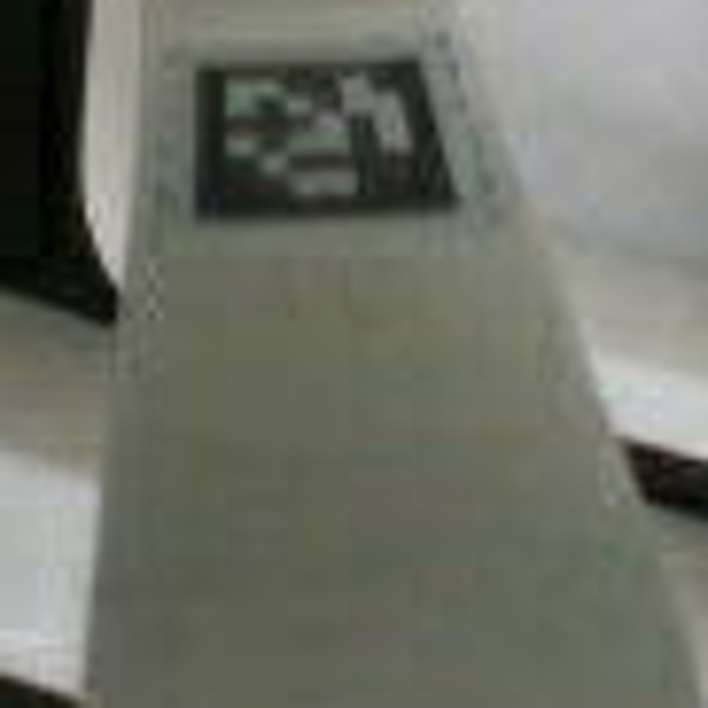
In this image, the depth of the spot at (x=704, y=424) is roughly 18.5 centimeters.
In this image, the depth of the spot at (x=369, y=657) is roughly 6.5 centimeters.
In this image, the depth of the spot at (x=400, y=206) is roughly 9.6 centimeters.
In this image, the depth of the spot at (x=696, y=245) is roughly 20.5 centimeters.
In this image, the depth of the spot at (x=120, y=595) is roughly 6.6 centimeters.
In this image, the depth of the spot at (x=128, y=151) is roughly 16.4 centimeters.
